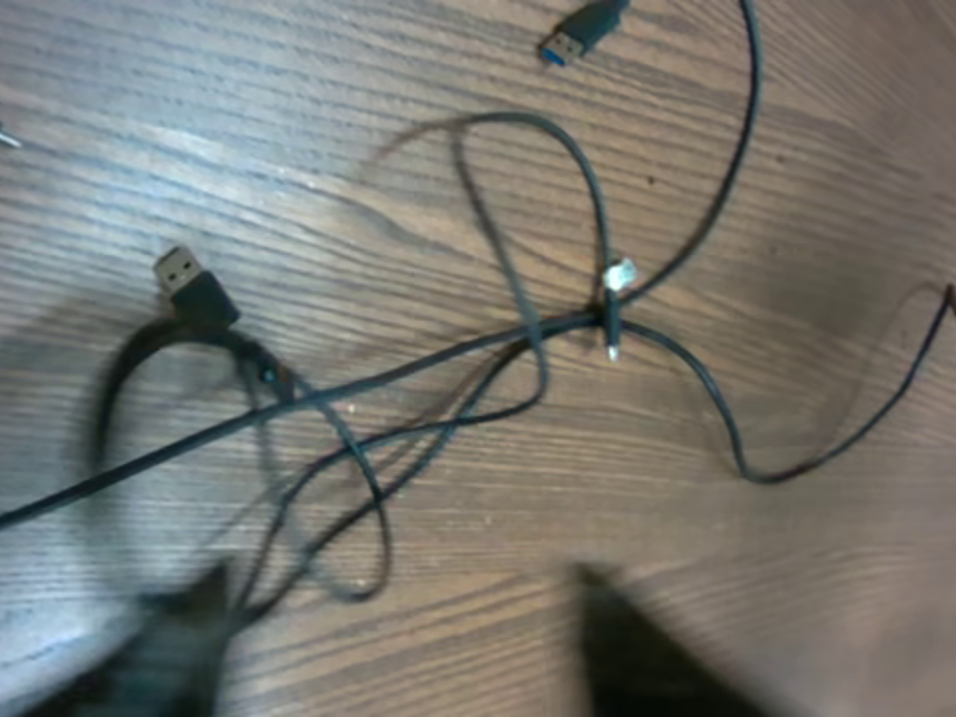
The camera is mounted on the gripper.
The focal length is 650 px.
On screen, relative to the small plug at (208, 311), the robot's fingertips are lower.
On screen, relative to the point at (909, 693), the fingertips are higher.
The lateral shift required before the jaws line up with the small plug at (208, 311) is 7 centimetres to the left.
